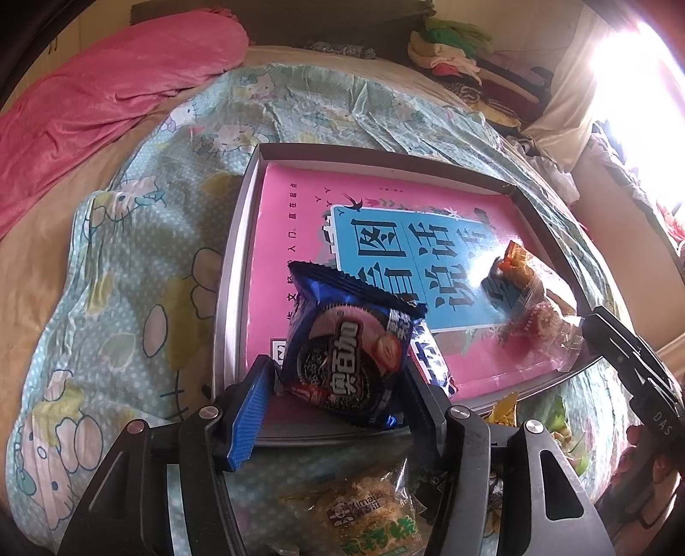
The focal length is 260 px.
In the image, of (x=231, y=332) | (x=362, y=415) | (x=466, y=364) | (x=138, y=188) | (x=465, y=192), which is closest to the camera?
(x=362, y=415)

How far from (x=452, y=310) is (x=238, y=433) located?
0.510 feet

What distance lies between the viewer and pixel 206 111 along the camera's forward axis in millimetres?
314

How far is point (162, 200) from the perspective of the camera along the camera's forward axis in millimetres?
182

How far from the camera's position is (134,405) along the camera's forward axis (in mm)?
97

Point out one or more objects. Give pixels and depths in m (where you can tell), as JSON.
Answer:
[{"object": "clear candy bag", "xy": [544, 321]}, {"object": "blue cookie packet", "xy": [347, 351], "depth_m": 0.084}, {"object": "blue title panel", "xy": [385, 246], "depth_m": 0.196}, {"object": "cartoon-print quilt", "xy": [129, 265], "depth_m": 0.149}, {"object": "shallow box", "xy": [231, 274], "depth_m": 0.140}, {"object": "chocolate bar", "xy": [430, 359], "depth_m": 0.131}]

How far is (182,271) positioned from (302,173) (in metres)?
0.14

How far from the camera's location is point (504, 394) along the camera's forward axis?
0.471 ft

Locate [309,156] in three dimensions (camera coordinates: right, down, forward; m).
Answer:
(-0.025, -0.125, 0.219)

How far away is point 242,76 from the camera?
367 millimetres

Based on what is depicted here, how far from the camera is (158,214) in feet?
0.51

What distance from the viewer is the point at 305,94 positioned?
0.37m

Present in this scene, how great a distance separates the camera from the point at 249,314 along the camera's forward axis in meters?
0.15

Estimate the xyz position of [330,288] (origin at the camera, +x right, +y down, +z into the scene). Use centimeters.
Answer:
(-0.2, -0.1, 8.4)

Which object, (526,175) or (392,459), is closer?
(392,459)

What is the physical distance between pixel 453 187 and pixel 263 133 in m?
0.23

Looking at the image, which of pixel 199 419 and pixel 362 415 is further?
pixel 362 415

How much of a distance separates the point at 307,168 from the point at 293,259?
0.352 ft
